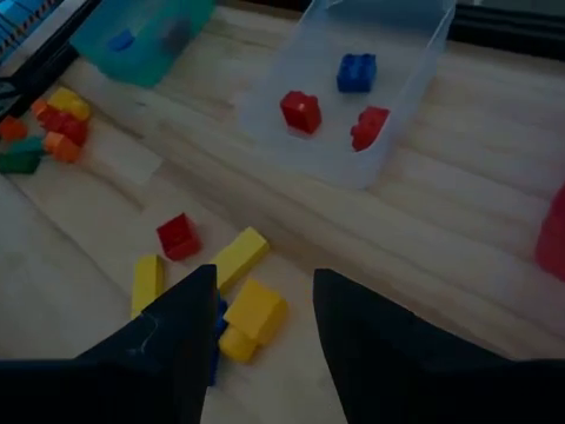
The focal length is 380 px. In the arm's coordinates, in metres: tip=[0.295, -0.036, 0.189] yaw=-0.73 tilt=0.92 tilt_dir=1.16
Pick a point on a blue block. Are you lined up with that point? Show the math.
Blue block: at (356, 75)
Going straight down, the gripper lands at: (355, 363)
Error right in the picture ≈ 0.040 m
Error up in the picture ≈ 0.258 m
Picture right, in the arm's axes = (cos(yaw), sin(yaw)) = (cos(-0.73), sin(-0.73)) = (0.745, -0.667)
Picture up, in the arm's axes = (-sin(yaw), cos(yaw)) = (0.667, 0.745)
Move = error right · picture right + error up · picture up = 0.040 · (0.745, -0.667) + 0.258 · (0.667, 0.745) = (0.202, 0.166) m
Goal = tip + move = (0.295, -0.036) + (0.202, 0.166) = (0.497, 0.130) m
Distance to move = √(0.202² + 0.166²) = 0.261 m
Lined up (within 0.02 m)? 0.261 ≥ 0.02, so no
